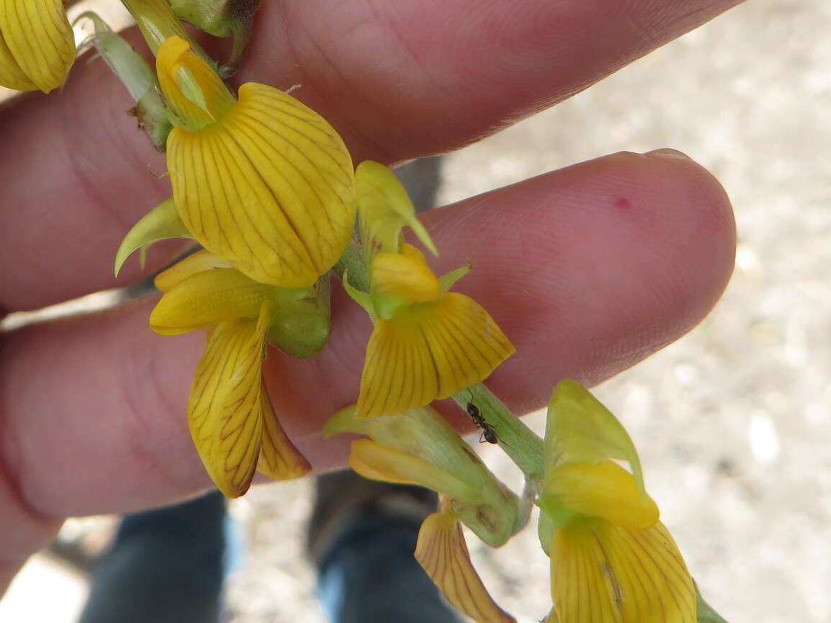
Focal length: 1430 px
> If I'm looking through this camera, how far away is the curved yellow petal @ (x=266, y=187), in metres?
0.12
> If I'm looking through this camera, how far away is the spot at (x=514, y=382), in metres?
0.17
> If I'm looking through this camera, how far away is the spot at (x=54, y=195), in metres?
0.19
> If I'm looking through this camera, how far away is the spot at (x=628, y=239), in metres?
0.16
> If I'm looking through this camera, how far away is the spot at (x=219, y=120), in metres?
0.12
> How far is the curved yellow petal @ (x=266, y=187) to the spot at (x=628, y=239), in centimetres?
6
